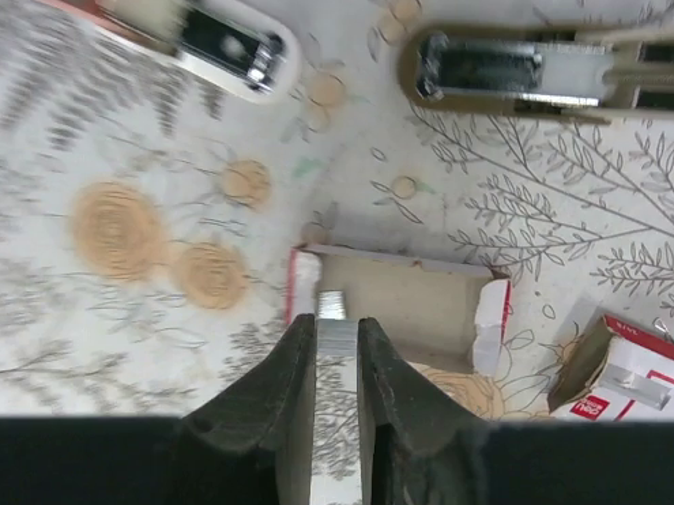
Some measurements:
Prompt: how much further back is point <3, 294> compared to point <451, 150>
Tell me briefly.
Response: Point <3, 294> is farther by 40 millimeters.

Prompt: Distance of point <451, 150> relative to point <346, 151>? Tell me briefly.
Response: Looks like 36 millimeters.

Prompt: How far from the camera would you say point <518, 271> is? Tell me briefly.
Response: Roughly 190 millimeters.

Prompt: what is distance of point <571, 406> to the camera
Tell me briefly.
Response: Approximately 185 millimeters.

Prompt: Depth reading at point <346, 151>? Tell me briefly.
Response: The depth is 188 millimeters.

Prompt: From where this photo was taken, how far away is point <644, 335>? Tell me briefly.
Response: That's 181 millimeters.

